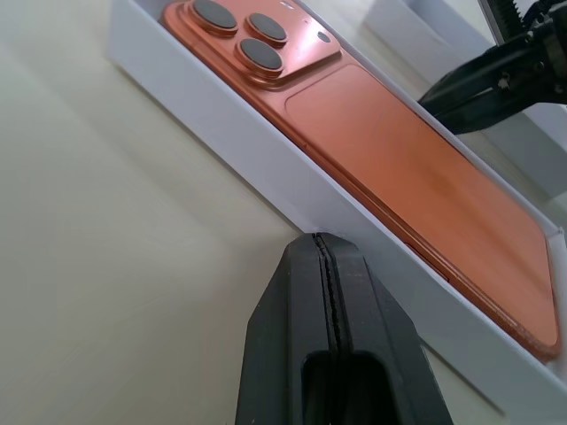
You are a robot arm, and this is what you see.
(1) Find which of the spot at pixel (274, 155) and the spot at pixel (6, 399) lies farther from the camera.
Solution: the spot at pixel (274, 155)
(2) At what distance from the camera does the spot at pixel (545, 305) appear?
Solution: ~10.5 cm
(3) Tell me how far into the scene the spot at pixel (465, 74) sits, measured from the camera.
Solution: ~16.3 cm
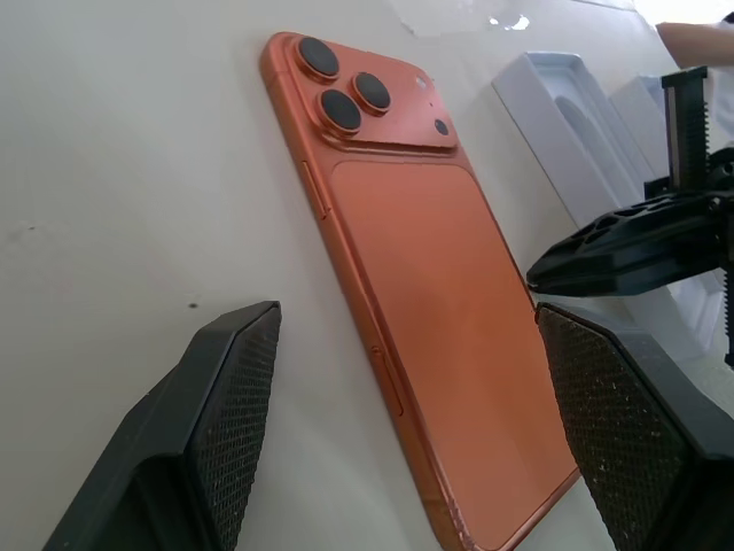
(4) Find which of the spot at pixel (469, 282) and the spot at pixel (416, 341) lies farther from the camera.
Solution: the spot at pixel (469, 282)
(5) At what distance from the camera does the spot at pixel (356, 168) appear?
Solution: ~13.3 cm
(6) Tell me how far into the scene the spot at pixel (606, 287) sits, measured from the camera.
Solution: ~16.7 cm
